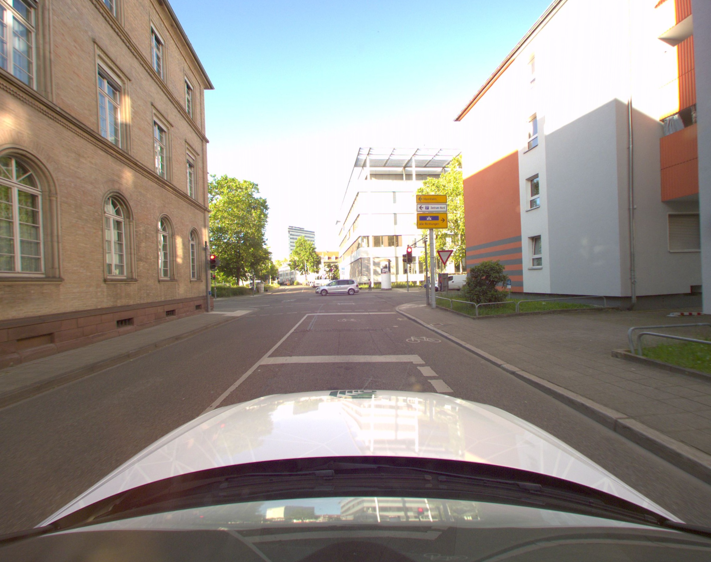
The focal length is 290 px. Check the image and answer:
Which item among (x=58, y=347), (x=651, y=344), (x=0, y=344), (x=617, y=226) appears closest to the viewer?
(x=651, y=344)

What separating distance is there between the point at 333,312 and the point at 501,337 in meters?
8.53

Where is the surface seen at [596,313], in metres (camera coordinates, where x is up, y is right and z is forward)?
(-1.06, 7.88, 9.61)

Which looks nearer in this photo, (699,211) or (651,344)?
(651,344)

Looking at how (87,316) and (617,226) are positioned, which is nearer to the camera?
(87,316)

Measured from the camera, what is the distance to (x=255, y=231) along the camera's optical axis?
34159mm

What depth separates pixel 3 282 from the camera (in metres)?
5.68

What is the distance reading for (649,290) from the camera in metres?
10.1

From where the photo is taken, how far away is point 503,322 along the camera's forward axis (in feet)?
29.8

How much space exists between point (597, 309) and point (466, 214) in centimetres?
1095

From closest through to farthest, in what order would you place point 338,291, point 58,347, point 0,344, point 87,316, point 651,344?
point 651,344, point 0,344, point 58,347, point 87,316, point 338,291

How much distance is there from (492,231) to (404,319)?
8.96 metres

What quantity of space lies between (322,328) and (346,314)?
390cm

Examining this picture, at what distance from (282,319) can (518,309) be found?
30.3 feet

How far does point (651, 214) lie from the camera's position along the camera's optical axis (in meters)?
10.1

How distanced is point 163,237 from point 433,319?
12102 millimetres

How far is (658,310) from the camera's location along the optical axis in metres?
9.80

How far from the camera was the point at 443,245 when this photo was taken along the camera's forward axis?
35.1 m

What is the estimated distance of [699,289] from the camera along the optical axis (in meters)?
5.71

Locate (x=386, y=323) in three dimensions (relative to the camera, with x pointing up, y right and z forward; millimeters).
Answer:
(-1522, 1100, 10530)

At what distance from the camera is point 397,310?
576 inches

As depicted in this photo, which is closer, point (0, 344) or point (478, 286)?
point (0, 344)

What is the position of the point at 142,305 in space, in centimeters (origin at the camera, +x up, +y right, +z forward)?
(-89, -779, 1034)
